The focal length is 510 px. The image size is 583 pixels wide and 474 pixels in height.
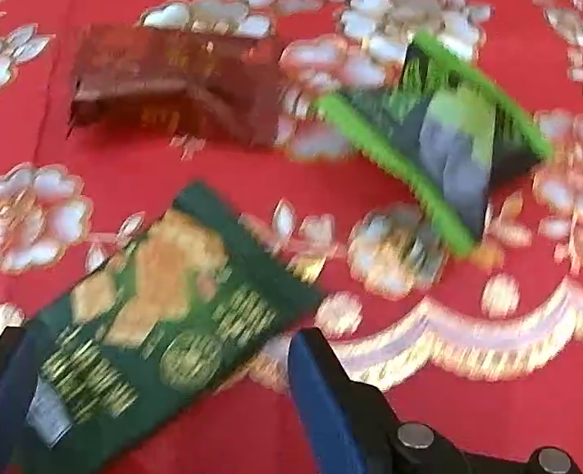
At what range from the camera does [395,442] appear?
0.082 metres

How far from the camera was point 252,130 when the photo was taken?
0.533ft

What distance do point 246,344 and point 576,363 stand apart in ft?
0.333

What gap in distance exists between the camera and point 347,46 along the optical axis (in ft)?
0.610

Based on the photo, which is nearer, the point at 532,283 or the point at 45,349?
the point at 45,349

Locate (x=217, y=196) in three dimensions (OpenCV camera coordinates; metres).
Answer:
(-0.022, -0.012, 0.150)

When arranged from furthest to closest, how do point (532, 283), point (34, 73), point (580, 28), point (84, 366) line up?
point (580, 28) > point (34, 73) > point (532, 283) > point (84, 366)

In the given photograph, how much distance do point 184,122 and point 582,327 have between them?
0.146 meters

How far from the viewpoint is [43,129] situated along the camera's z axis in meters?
0.166

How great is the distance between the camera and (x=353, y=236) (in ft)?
0.495

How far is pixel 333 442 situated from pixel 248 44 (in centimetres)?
14.0

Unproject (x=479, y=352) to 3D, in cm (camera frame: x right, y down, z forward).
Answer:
(5.5, 3.3, 13.6)

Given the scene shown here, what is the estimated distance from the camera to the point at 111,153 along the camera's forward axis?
16.1 cm

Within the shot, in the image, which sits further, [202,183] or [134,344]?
[202,183]

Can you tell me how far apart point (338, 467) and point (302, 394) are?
0.98 inches

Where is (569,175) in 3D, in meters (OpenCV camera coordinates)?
(0.103, -0.020, 0.163)

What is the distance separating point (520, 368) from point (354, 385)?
6.6cm

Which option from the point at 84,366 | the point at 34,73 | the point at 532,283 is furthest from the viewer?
the point at 34,73

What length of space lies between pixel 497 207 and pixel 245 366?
9.4 cm

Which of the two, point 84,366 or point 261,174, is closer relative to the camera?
point 84,366

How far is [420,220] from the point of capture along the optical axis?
154mm

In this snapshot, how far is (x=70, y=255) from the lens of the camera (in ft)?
0.473

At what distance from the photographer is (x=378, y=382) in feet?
0.432
